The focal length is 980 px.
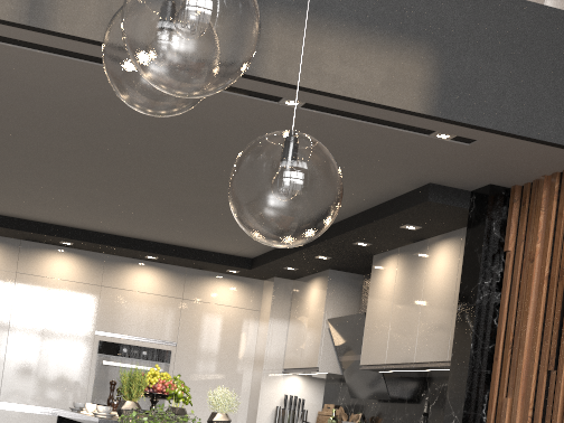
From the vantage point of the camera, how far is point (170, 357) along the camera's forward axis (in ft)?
28.3

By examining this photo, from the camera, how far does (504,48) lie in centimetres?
459

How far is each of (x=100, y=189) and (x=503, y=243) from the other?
2710 millimetres

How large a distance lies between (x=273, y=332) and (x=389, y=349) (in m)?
2.22

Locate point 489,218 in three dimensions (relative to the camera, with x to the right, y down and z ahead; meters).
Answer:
(1.09, 0.05, 5.34)

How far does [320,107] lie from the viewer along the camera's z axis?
14.8 ft

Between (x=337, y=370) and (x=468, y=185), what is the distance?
9.43ft

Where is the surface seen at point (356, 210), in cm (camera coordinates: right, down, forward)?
(47, 1, 634)

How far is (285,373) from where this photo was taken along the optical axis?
28.4ft

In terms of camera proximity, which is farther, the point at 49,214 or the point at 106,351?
the point at 106,351

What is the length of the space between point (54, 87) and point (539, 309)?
255cm

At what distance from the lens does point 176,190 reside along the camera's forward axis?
6369mm

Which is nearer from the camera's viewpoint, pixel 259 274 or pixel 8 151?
pixel 8 151

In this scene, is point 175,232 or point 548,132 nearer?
point 548,132

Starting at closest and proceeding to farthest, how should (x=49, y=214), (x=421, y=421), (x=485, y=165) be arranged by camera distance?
(x=485, y=165)
(x=421, y=421)
(x=49, y=214)

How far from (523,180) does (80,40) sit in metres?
2.44

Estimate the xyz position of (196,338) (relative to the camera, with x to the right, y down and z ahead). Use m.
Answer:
(-0.77, 1.13, 8.74)

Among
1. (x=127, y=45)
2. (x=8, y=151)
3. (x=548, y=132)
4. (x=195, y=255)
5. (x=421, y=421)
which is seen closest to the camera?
(x=127, y=45)

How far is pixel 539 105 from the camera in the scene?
4.60 metres

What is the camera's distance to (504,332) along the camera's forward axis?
5.17 metres

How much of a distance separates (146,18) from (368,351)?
18.0 ft

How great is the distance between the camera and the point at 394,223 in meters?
6.09

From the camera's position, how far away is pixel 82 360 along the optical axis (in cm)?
837
